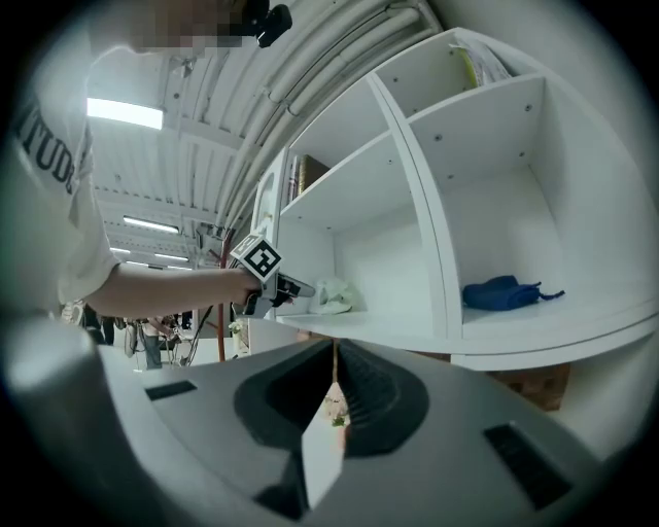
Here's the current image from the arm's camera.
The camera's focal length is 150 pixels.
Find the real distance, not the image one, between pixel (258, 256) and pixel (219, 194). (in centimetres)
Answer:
294.9
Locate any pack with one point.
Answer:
(336, 296)
